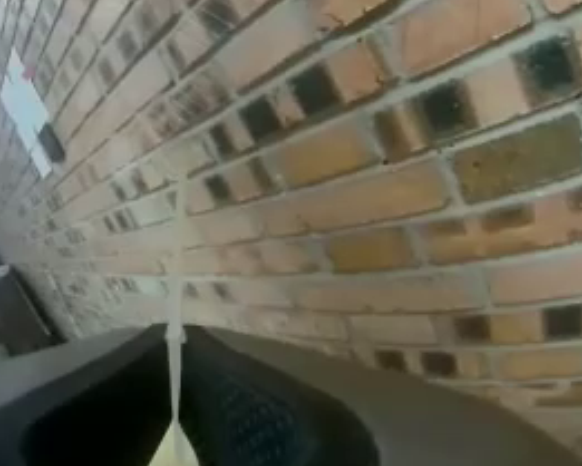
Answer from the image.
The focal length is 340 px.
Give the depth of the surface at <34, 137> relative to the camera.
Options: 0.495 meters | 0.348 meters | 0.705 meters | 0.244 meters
0.705 meters
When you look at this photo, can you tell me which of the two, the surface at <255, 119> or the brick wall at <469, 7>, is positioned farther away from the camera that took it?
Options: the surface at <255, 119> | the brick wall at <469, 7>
the surface at <255, 119>
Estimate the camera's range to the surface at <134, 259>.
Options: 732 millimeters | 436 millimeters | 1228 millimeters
732 millimeters
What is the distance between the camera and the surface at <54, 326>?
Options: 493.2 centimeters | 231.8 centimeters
231.8 centimeters
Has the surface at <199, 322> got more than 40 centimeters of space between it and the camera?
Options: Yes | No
Yes
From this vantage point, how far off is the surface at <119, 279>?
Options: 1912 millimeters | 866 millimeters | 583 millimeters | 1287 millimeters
866 millimeters
